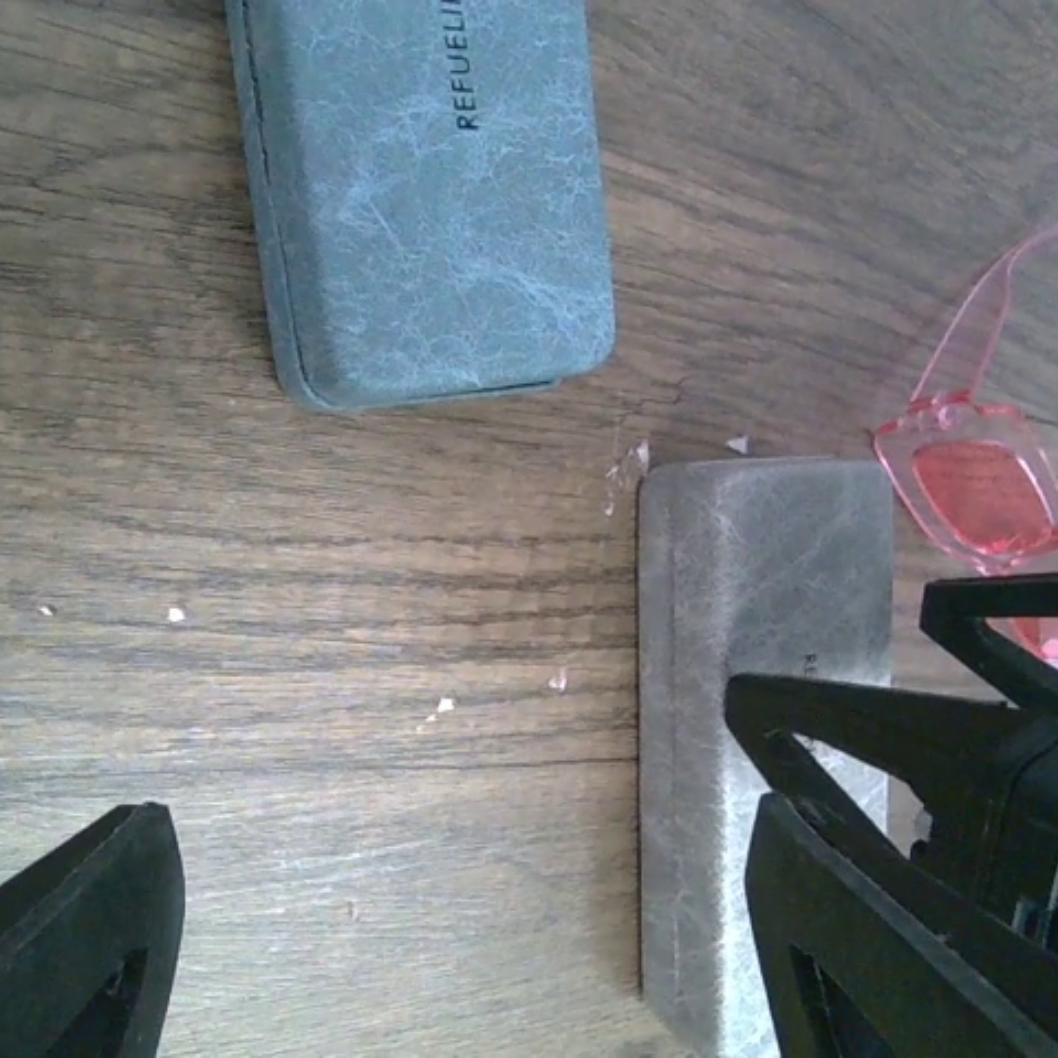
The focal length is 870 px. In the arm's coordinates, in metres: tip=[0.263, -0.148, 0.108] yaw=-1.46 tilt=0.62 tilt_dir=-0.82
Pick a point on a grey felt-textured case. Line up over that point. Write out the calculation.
Grey felt-textured case: pixel (419, 131)
Where the gripper would land: (228, 671)
Error right in the picture: about 0.030 m
Error up in the picture: about 0.104 m
Picture right, in the arm's axes = (cos(yaw), sin(yaw)) = (cos(-1.46), sin(-1.46)) = (0.111, -0.994)
Picture up, in the arm's axes = (-sin(yaw), cos(yaw)) = (0.994, 0.111)
Move = error right * picture right + error up * picture up = 0.030 * (0.111, -0.994) + 0.104 * (0.994, 0.111) = (0.107, -0.018) m
New position = tip + move = (0.263, -0.148) + (0.107, -0.018) = (0.370, -0.166) m
Distance to move = sqrt(0.107^2 + (-0.018)^2) = 0.109 m
Lined up already (within 0.02 m)? 0.109 >= 0.02, so no
